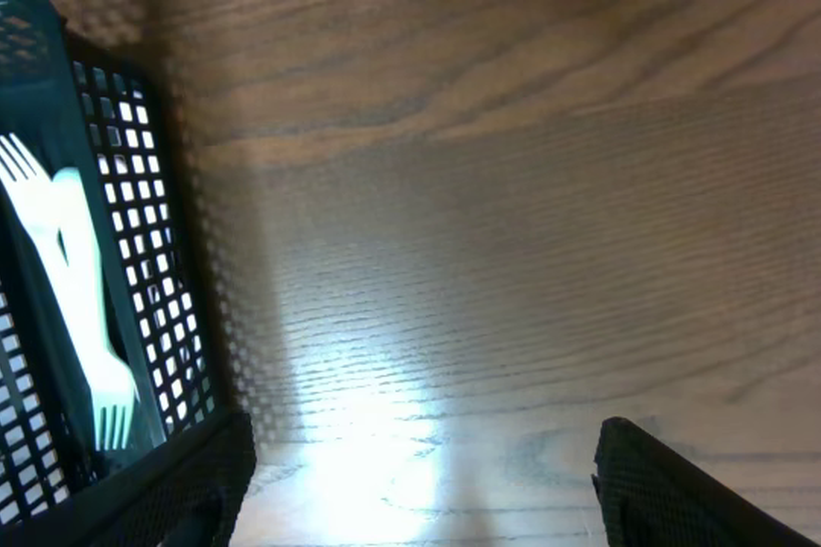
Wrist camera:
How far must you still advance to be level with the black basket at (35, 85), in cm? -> 20.8 centimetres
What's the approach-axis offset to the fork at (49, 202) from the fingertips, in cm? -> 18.9 centimetres
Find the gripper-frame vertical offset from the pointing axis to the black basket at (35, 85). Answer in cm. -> Up by 5.3 centimetres
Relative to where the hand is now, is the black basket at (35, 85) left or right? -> Left
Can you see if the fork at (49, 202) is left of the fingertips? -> Yes
